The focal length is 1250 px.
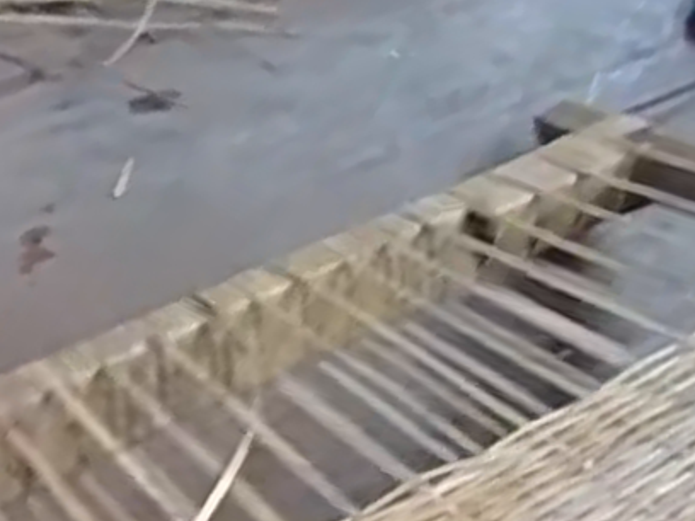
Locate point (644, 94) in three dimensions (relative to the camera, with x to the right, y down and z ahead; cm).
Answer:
(34.0, -19.0, 142.0)

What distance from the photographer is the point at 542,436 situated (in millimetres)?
780

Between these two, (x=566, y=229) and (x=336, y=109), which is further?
(x=336, y=109)

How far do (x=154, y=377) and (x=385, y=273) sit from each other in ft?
0.670

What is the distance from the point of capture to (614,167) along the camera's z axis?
1144 mm

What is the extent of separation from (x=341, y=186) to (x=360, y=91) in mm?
125

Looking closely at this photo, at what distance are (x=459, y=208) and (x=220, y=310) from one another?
0.246 m

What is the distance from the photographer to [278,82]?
4.508 feet

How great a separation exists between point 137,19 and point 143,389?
56.6cm

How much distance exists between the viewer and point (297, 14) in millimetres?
1417

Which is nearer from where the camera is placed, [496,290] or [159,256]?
[496,290]

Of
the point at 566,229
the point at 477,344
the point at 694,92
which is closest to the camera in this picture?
the point at 477,344

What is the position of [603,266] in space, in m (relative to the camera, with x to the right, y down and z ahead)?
(0.216, 0.005, 1.048)

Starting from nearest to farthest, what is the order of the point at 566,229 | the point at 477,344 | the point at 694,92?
1. the point at 477,344
2. the point at 566,229
3. the point at 694,92

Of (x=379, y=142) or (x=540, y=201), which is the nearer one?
(x=540, y=201)

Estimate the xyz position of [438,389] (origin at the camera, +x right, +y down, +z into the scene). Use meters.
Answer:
(0.071, 0.100, 0.974)

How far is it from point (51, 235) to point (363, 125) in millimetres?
351

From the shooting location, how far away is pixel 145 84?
1.315 metres

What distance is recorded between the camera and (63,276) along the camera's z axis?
1213mm

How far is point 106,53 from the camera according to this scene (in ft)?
4.468

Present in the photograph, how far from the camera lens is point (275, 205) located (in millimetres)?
1312

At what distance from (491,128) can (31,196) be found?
48.9 centimetres

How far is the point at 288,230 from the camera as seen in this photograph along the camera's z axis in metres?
1.307
